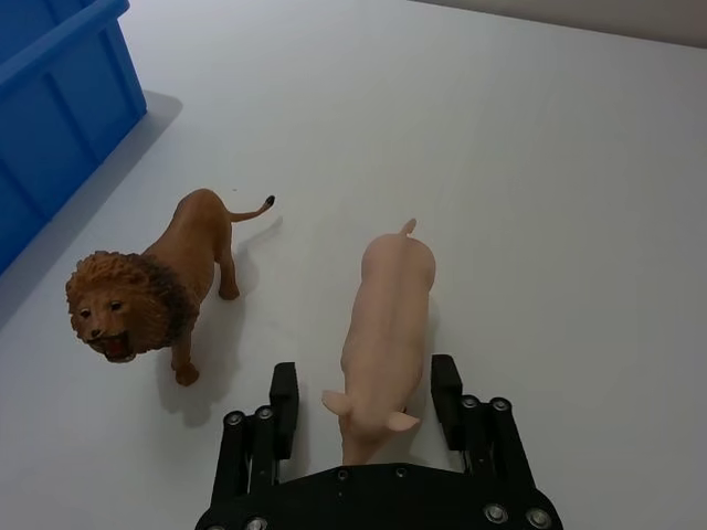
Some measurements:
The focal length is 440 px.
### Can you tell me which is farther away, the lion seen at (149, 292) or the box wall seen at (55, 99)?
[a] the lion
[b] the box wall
b

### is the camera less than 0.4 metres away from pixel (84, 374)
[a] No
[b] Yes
b

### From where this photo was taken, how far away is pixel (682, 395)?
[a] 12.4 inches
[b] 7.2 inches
b

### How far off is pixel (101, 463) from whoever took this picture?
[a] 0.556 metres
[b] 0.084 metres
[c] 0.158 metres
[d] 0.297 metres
c

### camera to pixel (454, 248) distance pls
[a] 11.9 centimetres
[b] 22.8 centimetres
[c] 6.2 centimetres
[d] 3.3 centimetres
b

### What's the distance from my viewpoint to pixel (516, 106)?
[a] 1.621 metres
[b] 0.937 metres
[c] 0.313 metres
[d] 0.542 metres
c

